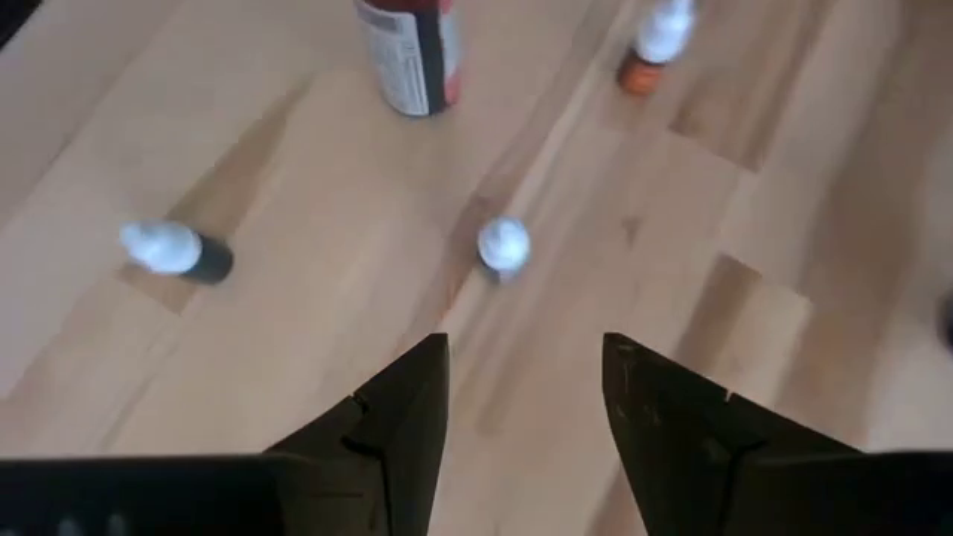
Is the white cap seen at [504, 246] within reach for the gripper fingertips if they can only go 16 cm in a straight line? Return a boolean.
True
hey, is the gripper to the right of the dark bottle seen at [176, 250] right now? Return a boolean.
True
